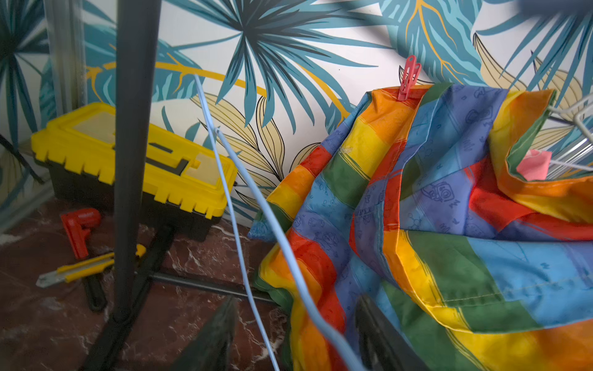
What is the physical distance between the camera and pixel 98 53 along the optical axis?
442mm

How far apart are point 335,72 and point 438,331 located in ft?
1.569

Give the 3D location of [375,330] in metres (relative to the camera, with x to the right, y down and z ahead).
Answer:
(0.028, 0.048, 0.073)

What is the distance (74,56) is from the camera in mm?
428

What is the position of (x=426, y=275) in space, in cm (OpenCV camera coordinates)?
(14.4, 9.3, 22.9)

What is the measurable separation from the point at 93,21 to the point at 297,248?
1.916ft

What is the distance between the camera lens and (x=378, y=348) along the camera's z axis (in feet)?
0.232

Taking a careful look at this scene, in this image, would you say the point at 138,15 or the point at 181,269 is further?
the point at 181,269

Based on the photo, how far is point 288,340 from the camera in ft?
1.504

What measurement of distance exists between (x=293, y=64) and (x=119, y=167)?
15.95 inches

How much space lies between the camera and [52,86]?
42.8 cm

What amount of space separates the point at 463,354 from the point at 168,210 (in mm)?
550

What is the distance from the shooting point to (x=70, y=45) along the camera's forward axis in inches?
16.30

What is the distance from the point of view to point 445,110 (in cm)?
25.6

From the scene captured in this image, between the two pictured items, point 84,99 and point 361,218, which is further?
point 84,99

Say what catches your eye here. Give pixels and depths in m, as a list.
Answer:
- utility knife [80,268]: 0.375 m

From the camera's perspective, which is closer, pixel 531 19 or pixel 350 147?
pixel 350 147

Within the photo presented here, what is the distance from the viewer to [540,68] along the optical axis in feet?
1.623
